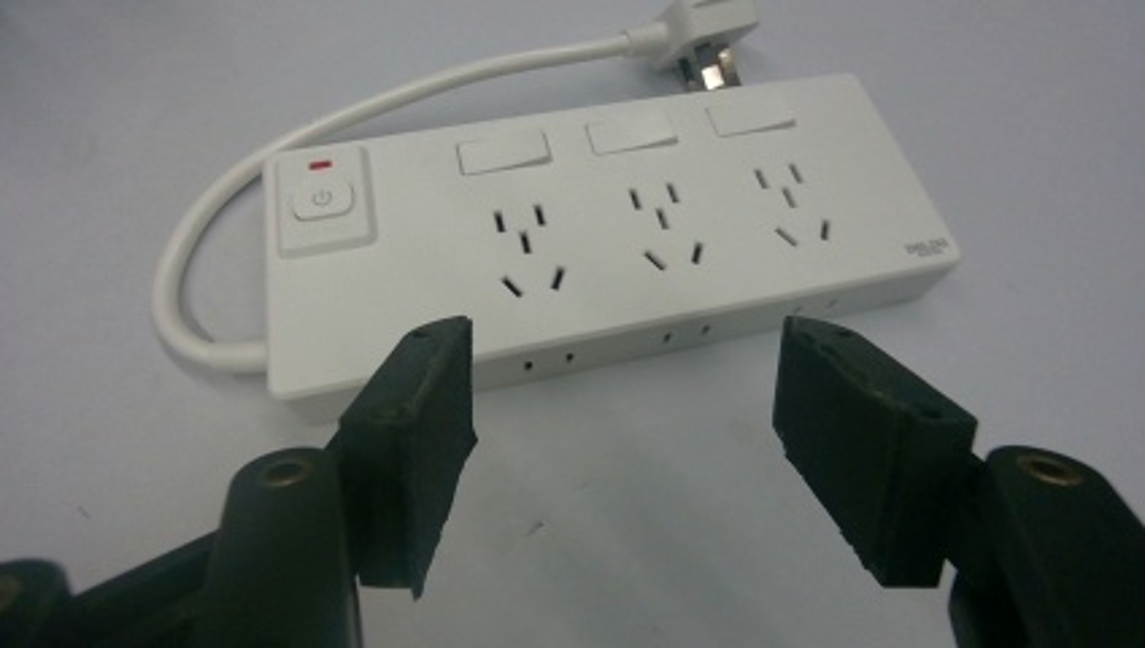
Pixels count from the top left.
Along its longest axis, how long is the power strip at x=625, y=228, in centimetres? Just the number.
21.0
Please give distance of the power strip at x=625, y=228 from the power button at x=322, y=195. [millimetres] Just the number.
94
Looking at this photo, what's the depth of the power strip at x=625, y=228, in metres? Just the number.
0.183
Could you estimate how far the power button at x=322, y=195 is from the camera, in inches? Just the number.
7.1
